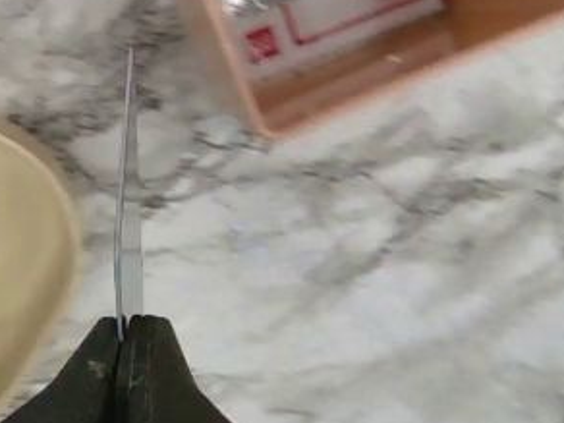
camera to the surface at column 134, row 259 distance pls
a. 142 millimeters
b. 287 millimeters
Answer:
b. 287 millimeters
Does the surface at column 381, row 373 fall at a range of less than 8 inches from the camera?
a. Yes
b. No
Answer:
b. No
